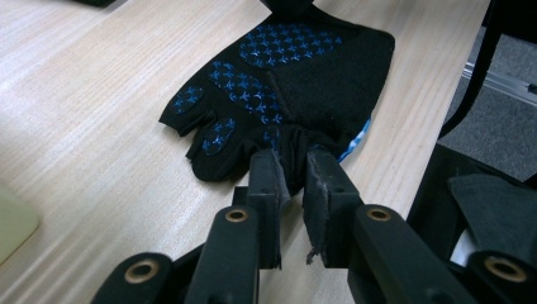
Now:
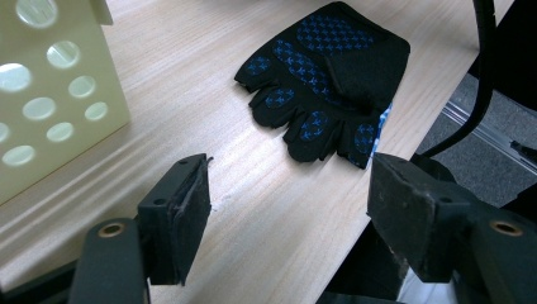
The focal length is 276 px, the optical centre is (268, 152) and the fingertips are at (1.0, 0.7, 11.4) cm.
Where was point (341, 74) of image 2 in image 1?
[290, 93]
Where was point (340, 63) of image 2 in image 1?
[288, 79]
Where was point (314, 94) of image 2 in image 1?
[263, 124]
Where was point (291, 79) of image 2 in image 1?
[233, 107]
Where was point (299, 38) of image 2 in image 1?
[243, 55]
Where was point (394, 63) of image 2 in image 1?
[368, 67]
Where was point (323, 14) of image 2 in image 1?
[275, 22]
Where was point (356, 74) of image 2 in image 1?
[312, 90]
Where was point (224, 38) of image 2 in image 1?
[158, 75]
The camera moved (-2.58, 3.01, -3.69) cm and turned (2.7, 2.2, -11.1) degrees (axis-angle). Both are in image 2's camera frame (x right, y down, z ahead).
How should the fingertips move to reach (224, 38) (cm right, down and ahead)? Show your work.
Match in image 1: (158, 75)
Lens distortion: small
Corrected for the turn = (158, 75) rotated by (-2.7, -2.2, 11.1) degrees = (163, 67)
Disparity in x = 163 - 224 = -61 px
Pixels from centre = 163 - 268 = -105 px
Depth = (focal length * move right - pixels from centre * move ahead) / disparity = (276 * (-2.58) - (-105) * (-3.69)) / (-61) = (-712.08 - 387.45) / (-61) = -1099.53 / (-61) = 18.0 cm
Right of the camera = (x - centre x) * depth / focal length = (224 - 268) * 18.0 / 276 = -2.9 cm
Down from the camera = (y - centre y) * depth / focal length = (38 - 152) * 18.0 / 276 = -7.4 cm
Offset = (right, down, depth) - fingertips = (-2.9, -7.4, 18.0) - (1.0, 0.7, 11.4) = (-3.9, -8.1, 6.6) cm
Would the fingertips close on that exact spot? no
